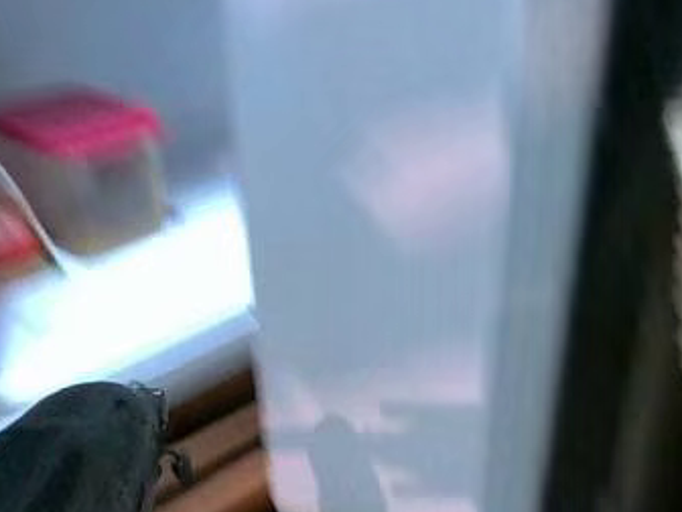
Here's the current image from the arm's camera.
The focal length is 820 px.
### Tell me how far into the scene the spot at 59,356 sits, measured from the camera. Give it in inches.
14.8 in

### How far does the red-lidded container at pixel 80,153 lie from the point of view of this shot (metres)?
0.424 m

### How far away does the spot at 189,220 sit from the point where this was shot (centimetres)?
49.1 cm

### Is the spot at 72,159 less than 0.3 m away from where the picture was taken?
no

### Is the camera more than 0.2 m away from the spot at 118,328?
yes

